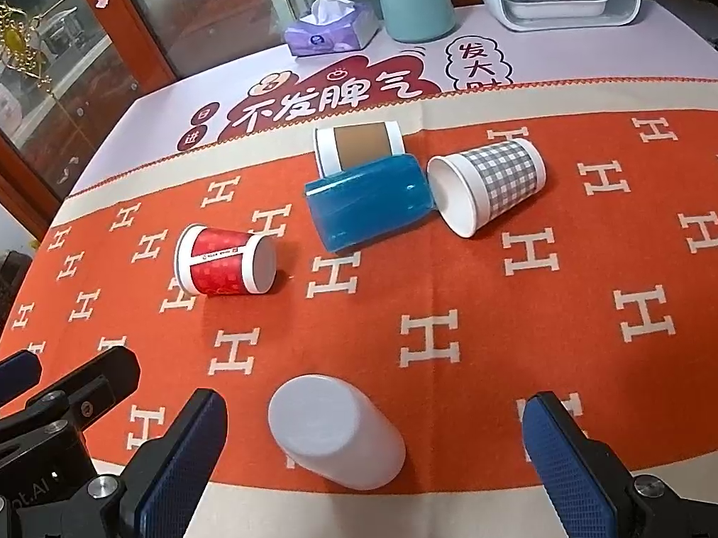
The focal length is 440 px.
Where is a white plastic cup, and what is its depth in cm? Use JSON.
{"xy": [326, 424], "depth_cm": 22.5}
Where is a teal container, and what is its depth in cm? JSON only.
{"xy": [416, 5], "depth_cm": 56.1}
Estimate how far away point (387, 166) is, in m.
0.373
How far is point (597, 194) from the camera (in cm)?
36.9
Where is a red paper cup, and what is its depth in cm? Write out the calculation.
Position in the image: (215, 261)
Endpoints: (225, 230), (225, 295)
Apparent size = 295 - 230 = 65 px
Actual size ≈ 5.9 cm
Depth = focal length × actual size / apparent size = 440 × 5.9 / 65 = 39.9 cm
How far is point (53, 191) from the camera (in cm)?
115.1
